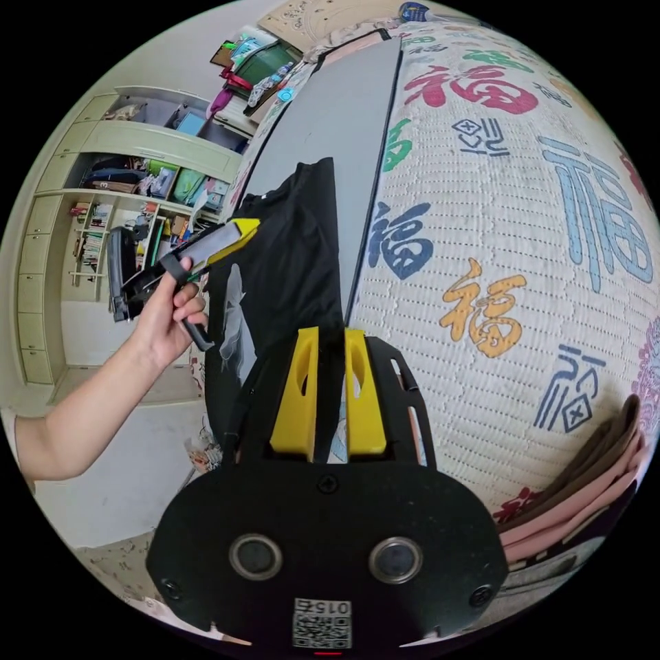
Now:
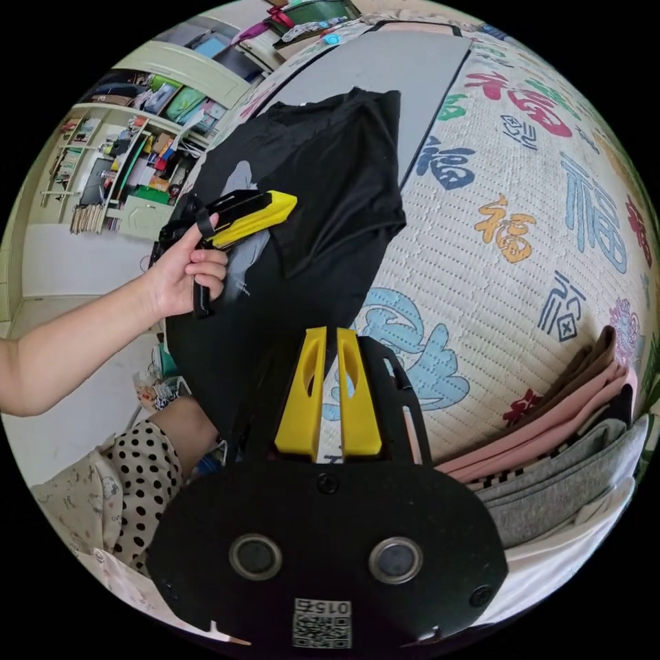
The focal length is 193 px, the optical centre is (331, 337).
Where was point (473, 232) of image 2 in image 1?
[438, 329]
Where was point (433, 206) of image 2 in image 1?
[389, 306]
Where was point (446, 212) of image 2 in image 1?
[404, 311]
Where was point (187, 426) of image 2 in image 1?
hidden
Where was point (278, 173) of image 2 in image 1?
[257, 284]
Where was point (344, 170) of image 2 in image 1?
[301, 282]
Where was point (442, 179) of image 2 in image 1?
[395, 265]
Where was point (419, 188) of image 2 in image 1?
[373, 284]
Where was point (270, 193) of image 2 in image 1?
moved
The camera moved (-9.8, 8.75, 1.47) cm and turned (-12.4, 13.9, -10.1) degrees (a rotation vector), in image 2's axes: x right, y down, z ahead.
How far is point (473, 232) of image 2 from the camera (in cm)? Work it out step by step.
Same point in image 1: (438, 329)
Lens distortion: too large to triangulate
Depth by eye ~ 16.3 cm
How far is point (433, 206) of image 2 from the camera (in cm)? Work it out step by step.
Same point in image 1: (389, 306)
Lens distortion: too large to triangulate
Depth by eye ~ 17.9 cm
